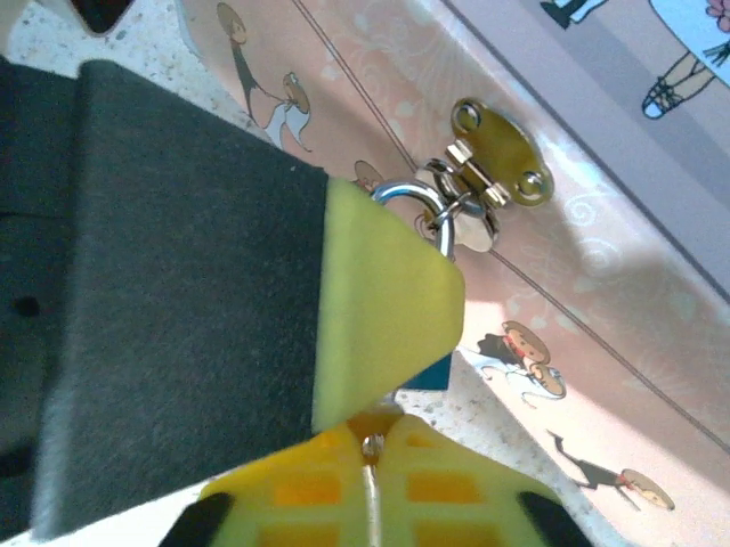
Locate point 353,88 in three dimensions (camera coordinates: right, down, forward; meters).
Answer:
(-0.003, -0.044, 0.102)

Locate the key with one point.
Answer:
(367, 482)

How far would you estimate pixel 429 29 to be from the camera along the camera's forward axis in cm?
7.6

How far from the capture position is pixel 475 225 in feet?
0.311

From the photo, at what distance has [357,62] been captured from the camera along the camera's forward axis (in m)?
0.095

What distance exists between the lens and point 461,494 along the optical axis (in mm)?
70

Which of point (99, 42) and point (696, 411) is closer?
point (696, 411)

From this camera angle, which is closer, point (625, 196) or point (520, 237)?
point (625, 196)

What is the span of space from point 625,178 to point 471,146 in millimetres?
27

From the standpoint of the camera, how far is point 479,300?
0.395ft

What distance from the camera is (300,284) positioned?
56mm

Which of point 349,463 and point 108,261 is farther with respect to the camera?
point 349,463

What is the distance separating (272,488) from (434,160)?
7.1 centimetres

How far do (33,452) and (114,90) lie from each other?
0.150 feet

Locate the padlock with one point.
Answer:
(436, 372)

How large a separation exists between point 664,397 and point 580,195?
5.1 centimetres

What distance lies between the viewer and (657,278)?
75 millimetres

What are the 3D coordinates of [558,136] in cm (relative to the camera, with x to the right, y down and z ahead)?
(3.1, -2.3, 7.2)

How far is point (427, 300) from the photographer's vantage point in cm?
7.2
